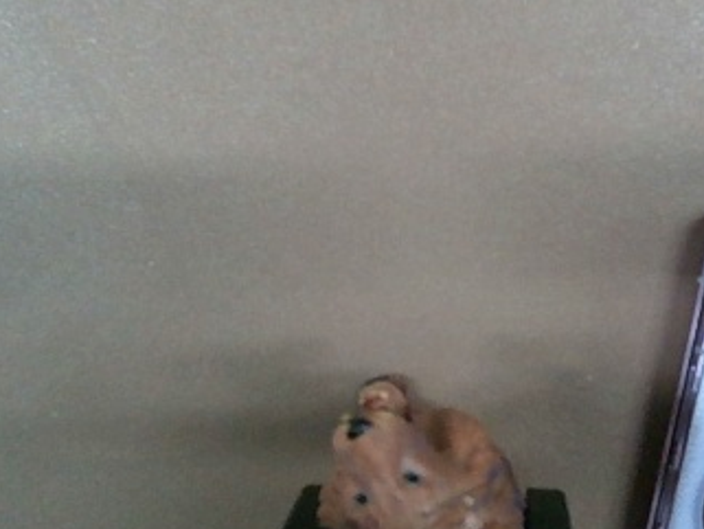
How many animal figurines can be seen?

One

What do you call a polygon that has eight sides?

An octagon

The reddish-brown lion statue at column 419, row 516 — depth?

4.9 inches

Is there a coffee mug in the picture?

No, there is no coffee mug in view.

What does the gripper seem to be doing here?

Grasping a small figurine

